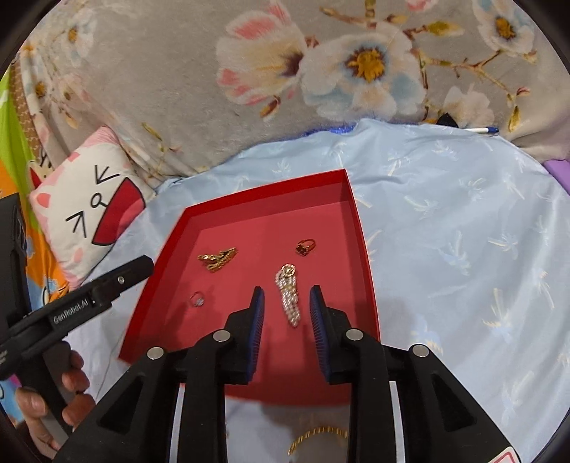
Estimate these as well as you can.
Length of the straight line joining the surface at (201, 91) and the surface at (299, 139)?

22.2 cm.

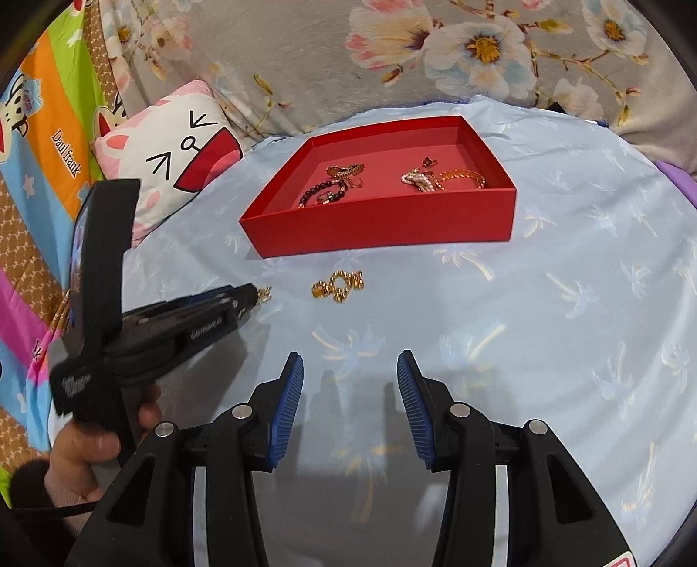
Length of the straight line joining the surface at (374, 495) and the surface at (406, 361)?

7.5 cm.

